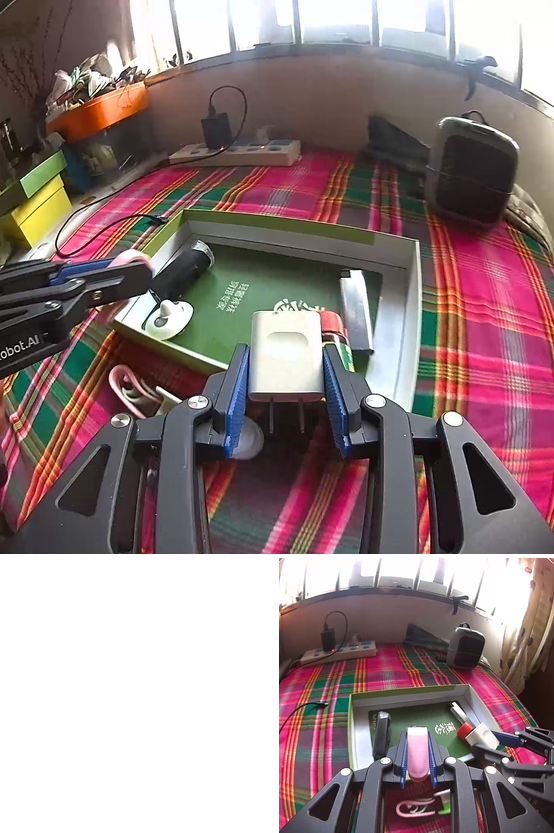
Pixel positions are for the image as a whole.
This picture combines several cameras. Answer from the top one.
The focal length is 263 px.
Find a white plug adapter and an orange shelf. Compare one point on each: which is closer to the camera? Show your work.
White plug adapter: at (286, 355), depth ≈ 11.0 cm
Orange shelf: at (101, 111), depth ≈ 35.1 cm
Depths: 11.0 < 35.1
Answer: white plug adapter
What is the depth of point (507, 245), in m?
0.248
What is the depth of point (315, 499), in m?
0.116
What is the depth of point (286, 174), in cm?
38.3
